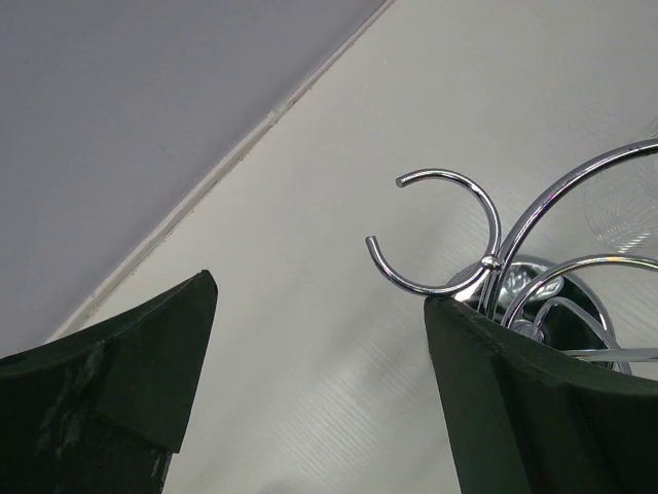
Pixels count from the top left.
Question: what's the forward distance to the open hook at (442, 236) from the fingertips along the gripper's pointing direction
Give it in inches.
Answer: Around 6.8 inches

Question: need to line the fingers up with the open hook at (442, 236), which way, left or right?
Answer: Right

